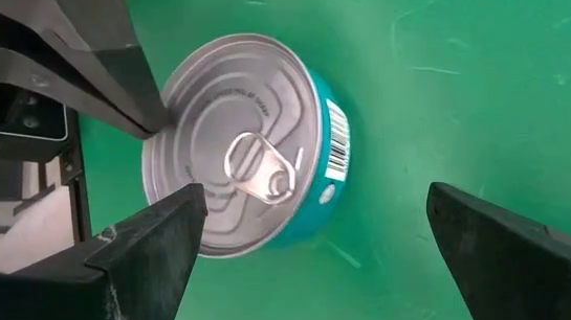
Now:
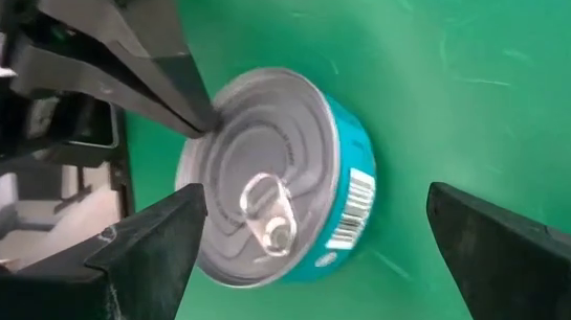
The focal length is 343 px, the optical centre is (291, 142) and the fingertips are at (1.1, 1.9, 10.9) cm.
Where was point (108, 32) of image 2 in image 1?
[42, 22]
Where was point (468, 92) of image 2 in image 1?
[419, 79]
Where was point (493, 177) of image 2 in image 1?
[444, 164]
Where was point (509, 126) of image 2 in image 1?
[457, 114]
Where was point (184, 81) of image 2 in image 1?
[131, 78]
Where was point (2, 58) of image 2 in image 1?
out of view
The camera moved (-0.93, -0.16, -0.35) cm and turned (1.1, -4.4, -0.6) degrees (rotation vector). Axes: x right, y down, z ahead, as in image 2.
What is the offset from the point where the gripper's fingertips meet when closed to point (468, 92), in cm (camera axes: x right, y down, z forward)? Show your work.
In image 1: (419, 79)
Lens distortion: small, but the shift is too small to rely on once the turn is undone
Depth ~ 13.1 cm
Right of the camera = (x - centre x) * depth / focal length = (468 - 291) * 13.1 / 343 = 6.8 cm
Down from the camera = (y - centre y) * depth / focal length = (92 - 142) * 13.1 / 343 = -1.9 cm
From the fingertips = (right, down, depth) - fingertips = (6.8, -1.9, 13.1) - (1.1, 1.9, 10.9) = (5.7, -3.8, 2.2) cm
If I closed now, would that point be between the fingertips? no
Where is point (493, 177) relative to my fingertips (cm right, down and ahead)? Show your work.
In image 1: (444, 164)
Lens distortion: small, but the shift is too small to rely on once the turn is undone
Depth ~ 12.1 cm
Right of the camera = (x - centre x) * depth / focal length = (493 - 291) * 12.1 / 343 = 7.1 cm
Down from the camera = (y - centre y) * depth / focal length = (177 - 142) * 12.1 / 343 = 1.2 cm
From the fingertips = (right, down, depth) - fingertips = (7.1, 1.2, 12.1) - (1.1, 1.9, 10.9) = (6.0, -0.7, 1.2) cm
If I closed now, would that point be between the fingertips? no
